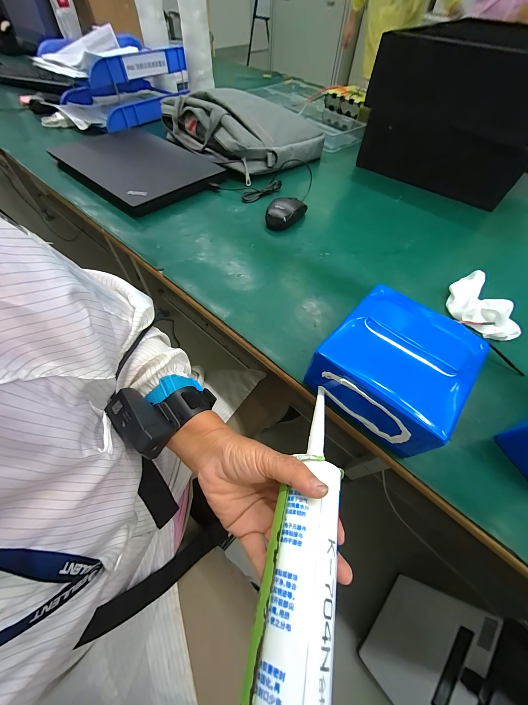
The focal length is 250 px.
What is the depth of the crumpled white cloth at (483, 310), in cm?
38.8
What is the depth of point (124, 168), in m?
0.590
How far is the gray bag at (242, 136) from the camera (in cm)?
68.5
